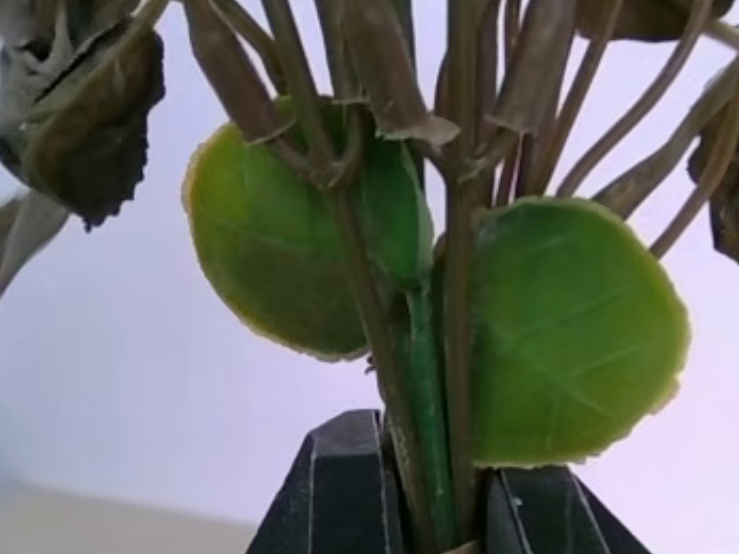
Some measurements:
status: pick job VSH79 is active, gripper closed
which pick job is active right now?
VSH79

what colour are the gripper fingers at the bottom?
they're black.

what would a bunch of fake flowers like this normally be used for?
decoration

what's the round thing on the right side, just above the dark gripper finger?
a leaf

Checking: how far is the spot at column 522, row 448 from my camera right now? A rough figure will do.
8 centimeters

